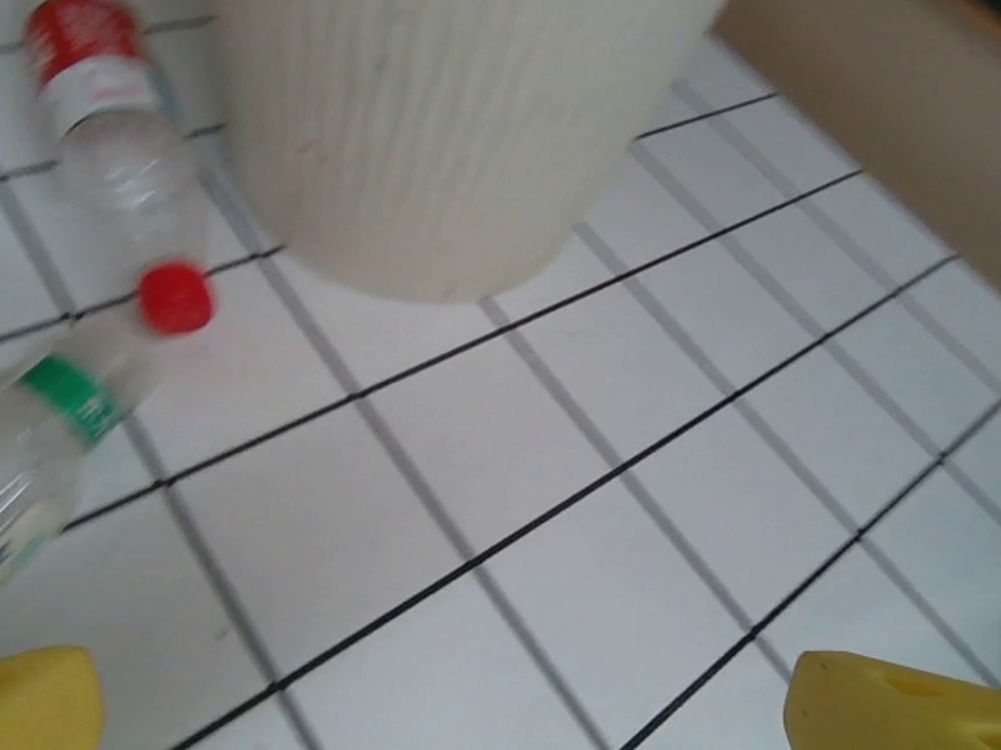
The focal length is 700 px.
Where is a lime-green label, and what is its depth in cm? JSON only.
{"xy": [80, 398], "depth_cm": 26.5}
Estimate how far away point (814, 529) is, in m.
0.374
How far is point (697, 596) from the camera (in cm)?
33.7
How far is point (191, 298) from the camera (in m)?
0.304
